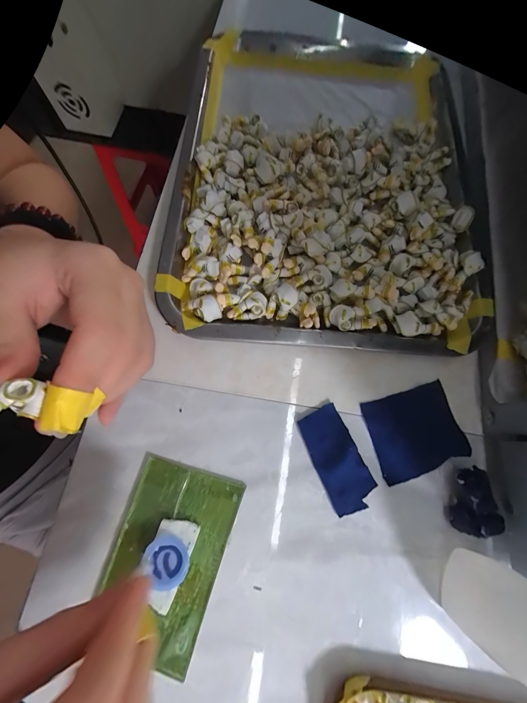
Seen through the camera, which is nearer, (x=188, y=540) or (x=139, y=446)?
(x=188, y=540)

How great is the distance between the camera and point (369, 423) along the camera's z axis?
0.20 m

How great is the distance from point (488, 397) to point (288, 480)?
0.16 m

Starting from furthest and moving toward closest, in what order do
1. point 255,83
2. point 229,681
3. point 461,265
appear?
point 255,83 > point 461,265 > point 229,681

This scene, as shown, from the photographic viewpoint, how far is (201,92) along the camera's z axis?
26.2cm

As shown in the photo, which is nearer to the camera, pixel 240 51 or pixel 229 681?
pixel 229 681

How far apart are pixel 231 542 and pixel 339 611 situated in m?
0.08

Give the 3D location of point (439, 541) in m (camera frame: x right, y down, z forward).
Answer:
(0.118, 0.128, 0.181)

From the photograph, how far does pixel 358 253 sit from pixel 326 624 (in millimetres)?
255

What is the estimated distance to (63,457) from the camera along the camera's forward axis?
31.6 cm

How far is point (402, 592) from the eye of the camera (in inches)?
6.77

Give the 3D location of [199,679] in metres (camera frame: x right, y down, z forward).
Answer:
(-0.038, 0.192, 0.157)

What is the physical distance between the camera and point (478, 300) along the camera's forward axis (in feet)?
0.69

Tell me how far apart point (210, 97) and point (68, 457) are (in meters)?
0.43

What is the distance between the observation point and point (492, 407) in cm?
19.3

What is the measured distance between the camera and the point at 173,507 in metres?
0.18

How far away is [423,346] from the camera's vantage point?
0.652 ft

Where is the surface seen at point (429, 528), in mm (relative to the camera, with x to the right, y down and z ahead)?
(113, 120, 183)

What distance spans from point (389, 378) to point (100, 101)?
619 millimetres

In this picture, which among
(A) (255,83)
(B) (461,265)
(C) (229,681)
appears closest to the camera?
(C) (229,681)

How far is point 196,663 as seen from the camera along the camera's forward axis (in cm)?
16.0

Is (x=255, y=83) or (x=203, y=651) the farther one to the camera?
(x=255, y=83)
